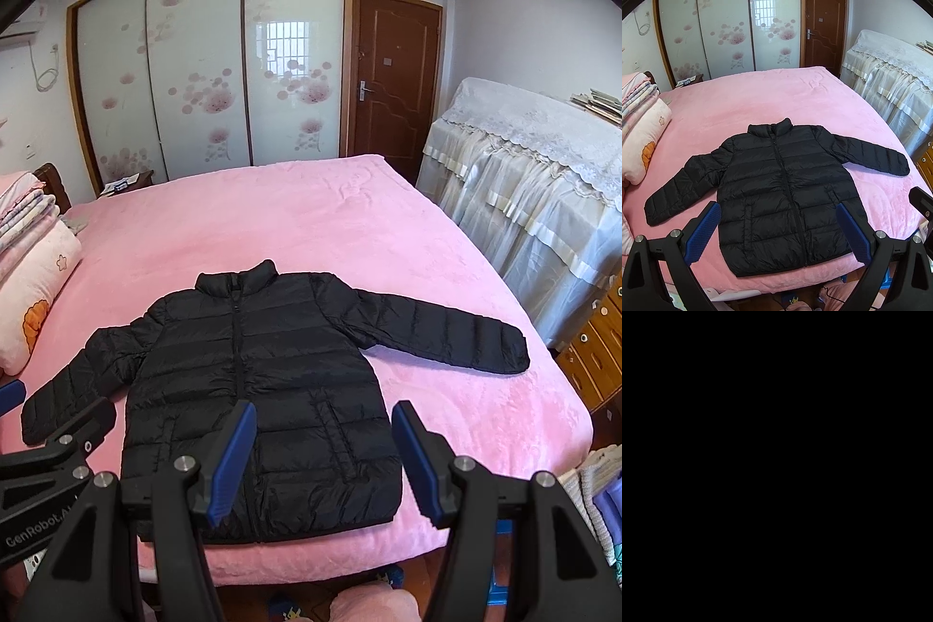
1. How far apart, point to point, are the black puffer jacket seen at 251,373 and the pink bed seen at 299,215?
Estimated: 670 millimetres.
2. How much farther off is the spot at pixel 105,314 than the black puffer jacket seen at 251,373?
The spot at pixel 105,314 is farther by 209 millimetres.
3. Is the pink bed seen at 299,215 less than 400 millimetres out from the lens?
no
4. How much is the distance from the spot at pixel 209,177 to the spot at pixel 249,313?
That's roughly 1142 millimetres.
